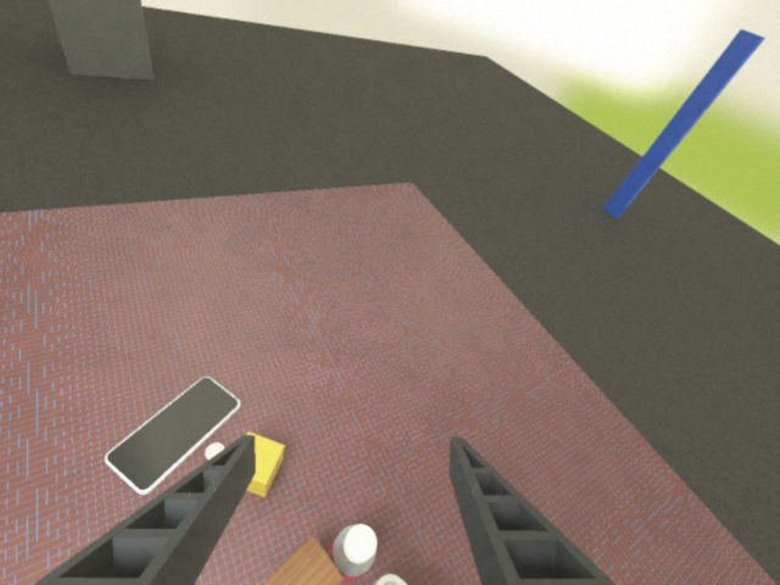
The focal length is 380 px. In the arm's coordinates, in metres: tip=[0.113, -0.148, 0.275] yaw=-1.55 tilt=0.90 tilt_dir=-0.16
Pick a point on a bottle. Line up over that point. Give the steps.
Bottle: pixel (354, 551)
Going straight down, the gripper lands at: (296, 573)
Gap right in the image ≈ 0.050 m
Gap up in the image ≈ 0.015 m
Image right, in the arm's axes = (cos(yaw), sin(yaw)) = (cos(-1.55), sin(-1.55)) = (0.021, -1.000)
Image up, in the arm's axes = (-sin(yaw), cos(yaw)) = (1.000, 0.021)
Move = gap right × image right + gap up × image up = 0.050 × (0.021, -1.000) + 0.015 × (1.000, 0.021) = (0.016, -0.050) m
New position = tip + move = (0.113, -0.148) + (0.016, -0.050) = (0.129, -0.198) m
Length of the move = √(0.016² + (-0.050)²) = 0.052 m
Lined up before the move (within 0.02 m)? 0.052 ≥ 0.02, so no
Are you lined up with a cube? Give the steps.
Cube: pixel (266, 464)
Going straight down, the gripper lands at: (296, 573)
Gap right in the image ≈ -0.050 m
Gap up in the image ≈ 0.105 m
Image right, in the arm's axes = (cos(yaw), sin(yaw)) = (cos(-1.55), sin(-1.55)) = (0.021, -1.000)
Image up, in the arm's axes = (-sin(yaw), cos(yaw)) = (1.000, 0.021)
Move = gap right × image right + gap up × image up = -0.050 × (0.021, -1.000) + 0.105 × (1.000, 0.021) = (0.104, 0.052) m
New position = tip + move = (0.113, -0.148) + (0.104, 0.052) = (0.217, -0.096) m
Length of the move = √(0.104² + 0.052²) = 0.116 m
Lined up (within 0.02 m)? 0.116 ≥ 0.02, so no
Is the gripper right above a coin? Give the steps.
Coin: pixel (213, 450)
Going straight down, the gripper lands at: (296, 573)
Gap right in the image ≈ -0.118 m
Gap up in the image ≈ 0.132 m
Image right, in the arm's axes = (cos(yaw), sin(yaw)) = (cos(-1.55), sin(-1.55)) = (0.021, -1.000)
Image up, in the arm's axes = (-sin(yaw), cos(yaw)) = (1.000, 0.021)
Move = gap right × image right + gap up × image up = -0.118 × (0.021, -1.000) + 0.132 × (1.000, 0.021) = (0.130, 0.121) m
New position = tip + move = (0.113, -0.148) + (0.130, 0.121) = (0.243, -0.027) m
Length of the move = √(0.130² + 0.121²) = 0.178 m
Lined up (within 0.02 m)? 0.178 ≥ 0.02, so no
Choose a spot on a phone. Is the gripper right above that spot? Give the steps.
Phone: pixel (172, 435)
Going straight down, the gripper lands at: (296, 573)
Gap right in the image ≈ -0.170 m
Gap up in the image ≈ 0.144 m
Image right, in the arm's axes = (cos(yaw), sin(yaw)) = (cos(-1.55), sin(-1.55)) = (0.021, -1.000)
Image up, in the arm's axes = (-sin(yaw), cos(yaw)) = (1.000, 0.021)
Move = gap right × image right + gap up × image up = -0.170 × (0.021, -1.000) + 0.144 × (1.000, 0.021) = (0.140, 0.173) m
New position = tip + move = (0.113, -0.148) + (0.140, 0.173) = (0.253, 0.025) m
Length of the move = √(0.140² + 0.173²) = 0.223 m
Lined up (within 0.02 m)? 0.223 ≥ 0.02, so no
